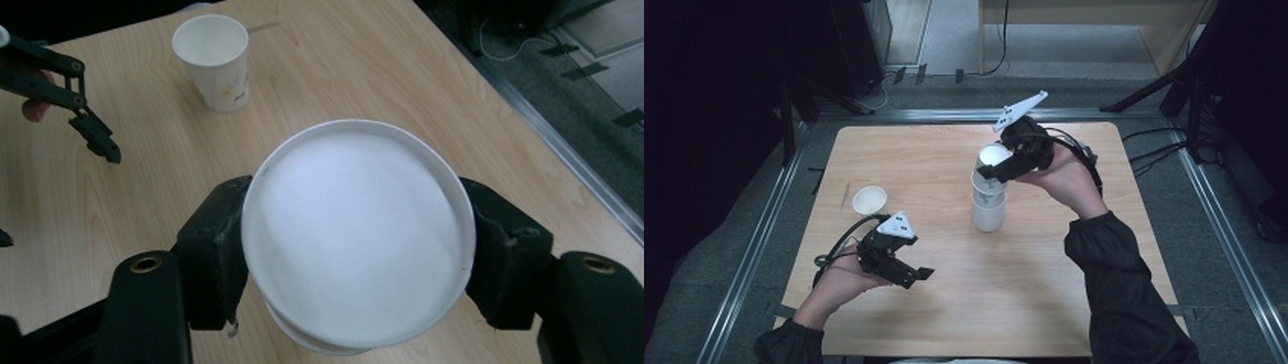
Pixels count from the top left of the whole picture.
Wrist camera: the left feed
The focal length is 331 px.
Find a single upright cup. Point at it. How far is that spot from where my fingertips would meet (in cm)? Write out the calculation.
Where the fingertips would meet: at (347, 200), depth ≈ 11.2 cm
Single upright cup: at (213, 62), depth ≈ 33.9 cm
Forward = object depth - fingertip depth = 33.9 - 11.2 = 22.7 cm
Right of the fingertips ≈ -12.0 cm
Down from the fingertips ≈ -12.9 cm
Straight-line distance = √(forward² + right² + down²) = √(22.7² + (-12.0)² + (-12.9)²) = 28.7 cm
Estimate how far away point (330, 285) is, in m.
0.076
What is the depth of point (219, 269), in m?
0.069
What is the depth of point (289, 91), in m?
0.397
